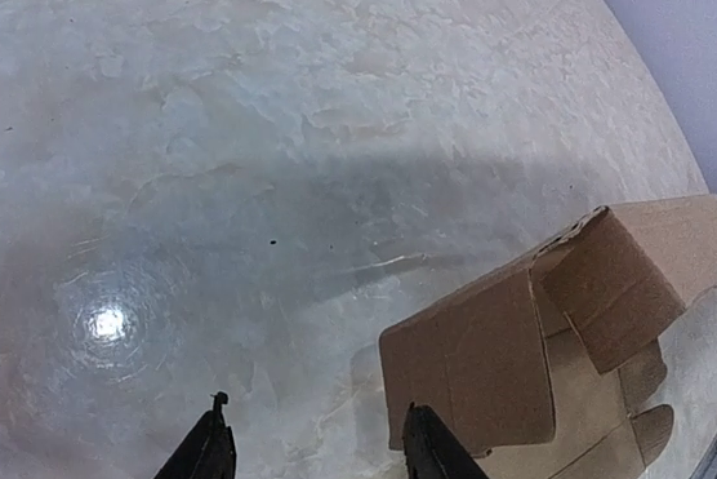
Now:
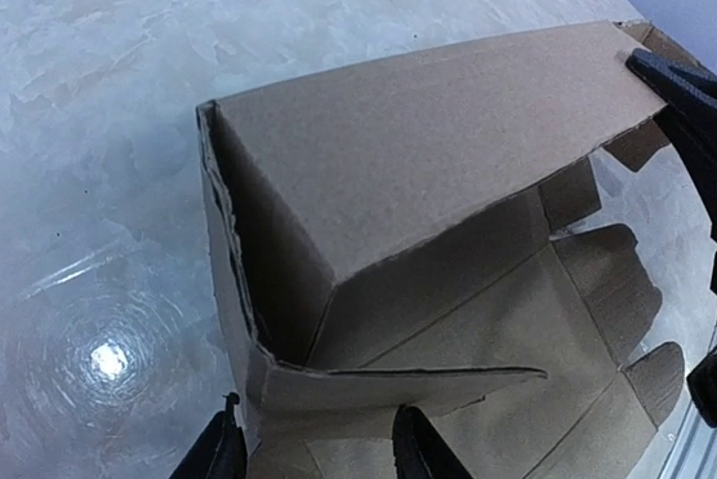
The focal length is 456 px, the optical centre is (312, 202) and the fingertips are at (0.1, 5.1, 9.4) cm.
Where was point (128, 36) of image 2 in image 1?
[395, 108]
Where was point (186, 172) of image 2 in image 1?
[428, 238]
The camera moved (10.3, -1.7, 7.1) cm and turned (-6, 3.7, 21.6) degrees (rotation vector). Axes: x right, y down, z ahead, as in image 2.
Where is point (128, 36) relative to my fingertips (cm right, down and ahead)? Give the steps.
Same point in image 1: (395, 108)
Lens distortion: too large to triangulate
Depth ≈ 21.9 cm
Right of the camera ≈ -9.8 cm
Down from the camera ≈ -8.8 cm
From the fingertips = (right, down, depth) − fingertips = (-9.8, -8.8, 21.9) − (0.1, 5.1, 9.4) = (-9.9, -13.9, 12.5) cm
If I closed now, would that point be between the fingertips? no
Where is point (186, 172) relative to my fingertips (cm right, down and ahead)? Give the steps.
Same point in image 1: (428, 238)
Lens distortion: small
Without the rotation = (428, 238) rotated by (6, -3.7, -21.6) degrees = (394, 152)
Disparity in x = 394 − 186 = 208 px
Pixels from centre = 394 − 312 = 82 px
Depth = (focal length × move right − pixels from centre × move ahead) / disparity = (456 × 10.3 − 82 × 7.1) / 208 = (4696.8 − 582.2) / 208 = 4114.6 / 208 = 19.8 cm
Right of the camera = (x − centre x) × depth / focal length = (186 − 312) × 19.8 / 456 = -5.5 cm
Down from the camera = (y − centre y) × depth / focal length = (172 − 202) × 19.8 / 456 = -1.3 cm
From the fingertips = (right, down, depth) − fingertips = (-5.5, -1.3, 19.8) − (0.1, 5.1, 9.4) = (-5.6, -6.4, 10.4) cm
If I closed now, would that point be between the fingertips? no
